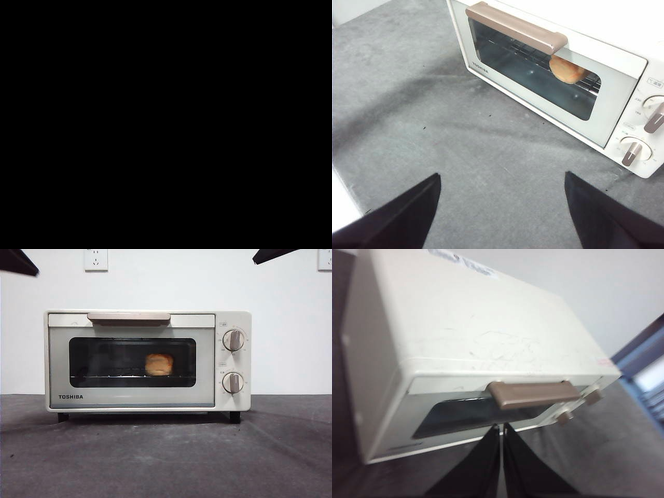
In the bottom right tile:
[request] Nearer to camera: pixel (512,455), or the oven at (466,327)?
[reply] Pixel (512,455).
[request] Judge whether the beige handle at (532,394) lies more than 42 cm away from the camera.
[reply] No.
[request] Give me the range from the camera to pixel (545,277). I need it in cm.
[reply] 74.7 cm.
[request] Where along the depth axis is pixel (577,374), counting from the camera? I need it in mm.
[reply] 309 mm.
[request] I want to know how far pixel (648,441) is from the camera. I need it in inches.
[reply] 30.6 in.
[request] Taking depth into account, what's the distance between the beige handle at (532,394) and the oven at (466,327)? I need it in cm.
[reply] 9.6 cm.
